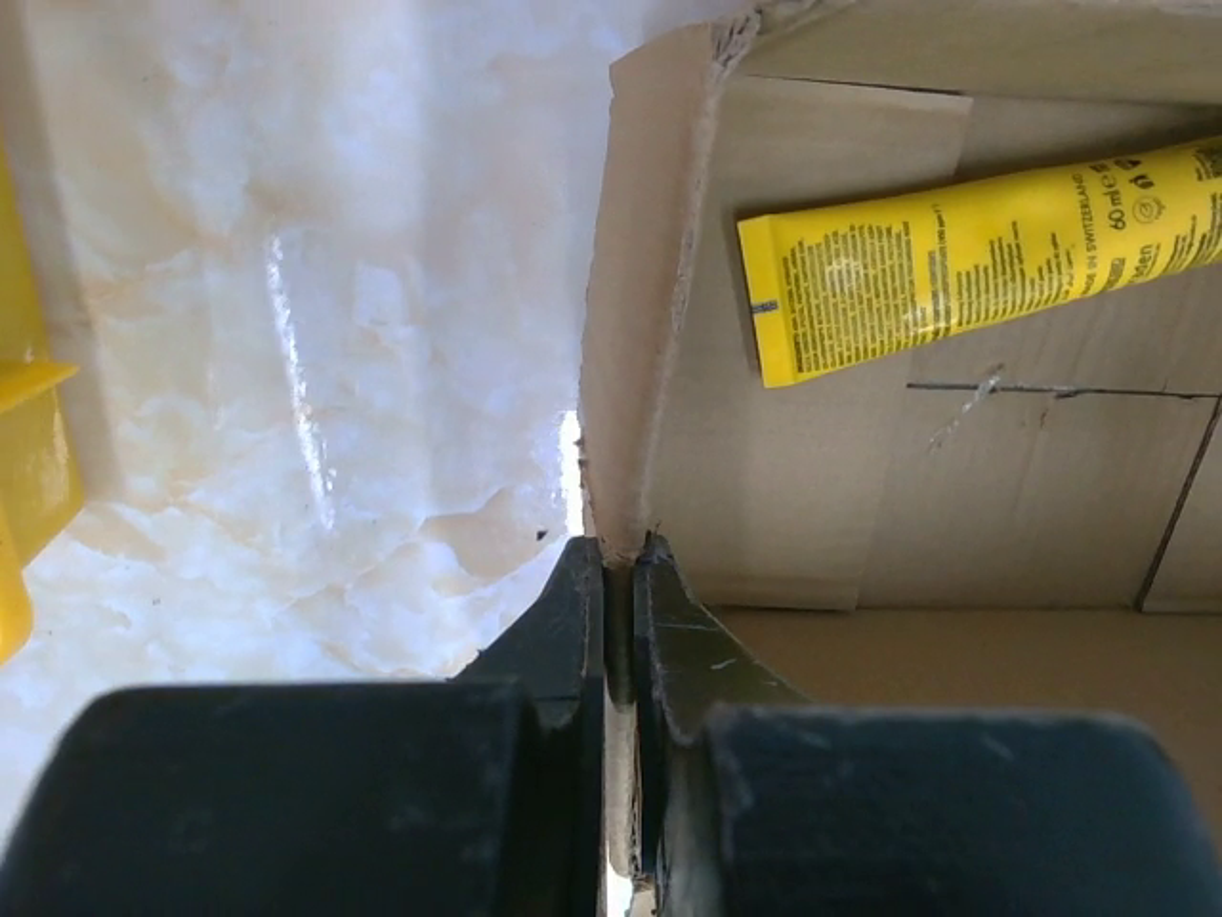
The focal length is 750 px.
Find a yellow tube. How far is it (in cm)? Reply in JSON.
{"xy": [875, 277], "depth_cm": 18.9}
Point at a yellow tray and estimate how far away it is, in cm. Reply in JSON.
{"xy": [41, 482], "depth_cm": 19.0}
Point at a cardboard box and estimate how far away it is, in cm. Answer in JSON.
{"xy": [1007, 486], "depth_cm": 23.7}
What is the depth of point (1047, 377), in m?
0.223
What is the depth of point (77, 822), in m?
0.031
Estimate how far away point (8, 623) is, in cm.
16.6
